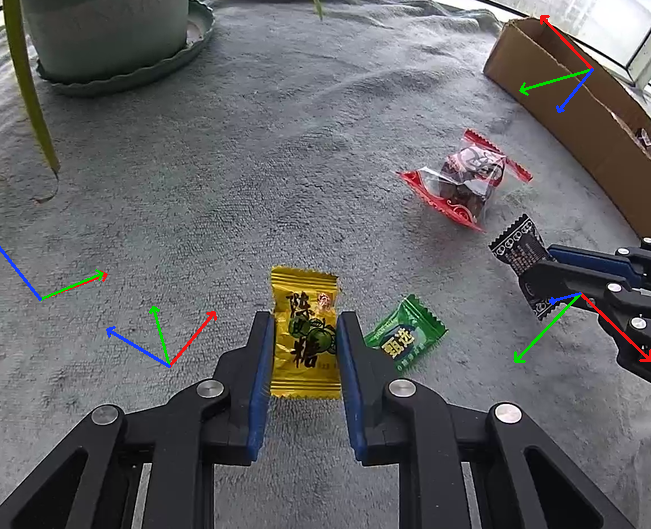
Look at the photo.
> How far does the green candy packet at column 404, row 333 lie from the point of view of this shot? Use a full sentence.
Along the camera's viewing axis, the green candy packet at column 404, row 333 is 14.7 cm out.
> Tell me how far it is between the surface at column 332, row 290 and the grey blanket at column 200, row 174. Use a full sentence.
The surface at column 332, row 290 and the grey blanket at column 200, row 174 sit about 9.3 cm from each other.
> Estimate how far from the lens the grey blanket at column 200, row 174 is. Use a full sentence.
The range from the camera to the grey blanket at column 200, row 174 is 16.6 cm.
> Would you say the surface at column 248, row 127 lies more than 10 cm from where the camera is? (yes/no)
Yes.
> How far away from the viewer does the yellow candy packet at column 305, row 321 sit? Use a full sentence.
Seen from the camera, the yellow candy packet at column 305, row 321 lies at a depth of 12.2 cm.
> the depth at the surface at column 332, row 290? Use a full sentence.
The camera's distance to the surface at column 332, row 290 comes out to 13.0 cm.
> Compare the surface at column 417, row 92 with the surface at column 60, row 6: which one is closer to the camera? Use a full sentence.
Comparing the surface at column 417, row 92 with the surface at column 60, row 6, the nearer to the camera is the surface at column 60, row 6.
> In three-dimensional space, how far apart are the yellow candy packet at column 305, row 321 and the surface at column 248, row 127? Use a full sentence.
The real-world distance between the yellow candy packet at column 305, row 321 and the surface at column 248, row 127 is approximately 12.3 cm.
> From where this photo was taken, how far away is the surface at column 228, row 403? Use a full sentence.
The surface at column 228, row 403 sits 7.8 cm from the camera.
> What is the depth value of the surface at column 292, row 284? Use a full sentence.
The surface at column 292, row 284 appears at a camera distance of 12.9 cm.
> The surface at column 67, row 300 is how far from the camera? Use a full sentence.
In camera coordinates, the surface at column 67, row 300 has a depth of 12.4 cm.
